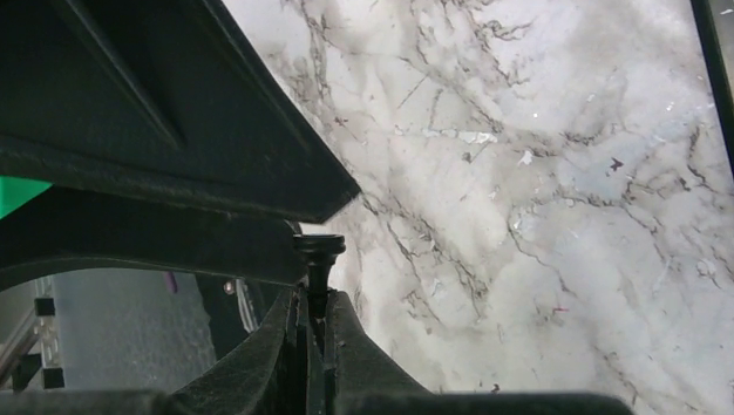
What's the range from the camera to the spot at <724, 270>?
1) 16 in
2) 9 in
2
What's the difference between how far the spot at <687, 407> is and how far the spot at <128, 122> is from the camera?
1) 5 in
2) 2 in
1
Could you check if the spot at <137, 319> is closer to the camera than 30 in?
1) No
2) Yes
2
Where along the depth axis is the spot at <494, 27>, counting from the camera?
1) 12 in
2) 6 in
1
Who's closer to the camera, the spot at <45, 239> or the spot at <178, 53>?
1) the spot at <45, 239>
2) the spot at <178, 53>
2
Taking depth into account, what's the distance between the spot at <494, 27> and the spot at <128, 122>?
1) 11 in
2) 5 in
1
